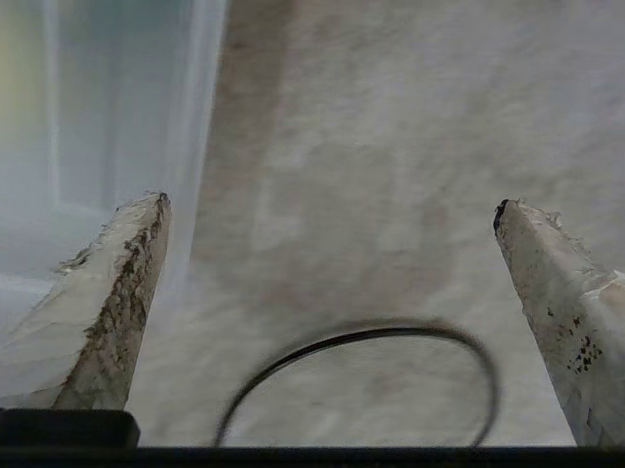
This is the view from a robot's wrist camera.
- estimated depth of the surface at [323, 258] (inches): 9.9
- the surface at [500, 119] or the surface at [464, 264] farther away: surface at [464, 264]
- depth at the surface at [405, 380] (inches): 13.1
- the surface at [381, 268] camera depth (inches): 10.4
